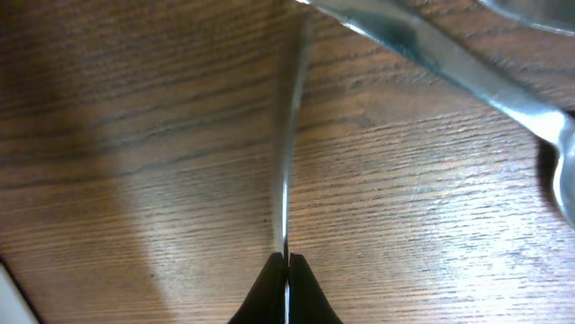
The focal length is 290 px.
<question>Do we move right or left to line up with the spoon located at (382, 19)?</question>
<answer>Right.</answer>
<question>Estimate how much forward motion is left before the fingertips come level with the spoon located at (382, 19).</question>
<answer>1.8 centimetres.</answer>
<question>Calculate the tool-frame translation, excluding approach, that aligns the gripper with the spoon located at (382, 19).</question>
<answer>Right: 2.7 centimetres, up: 7.3 centimetres.</answer>
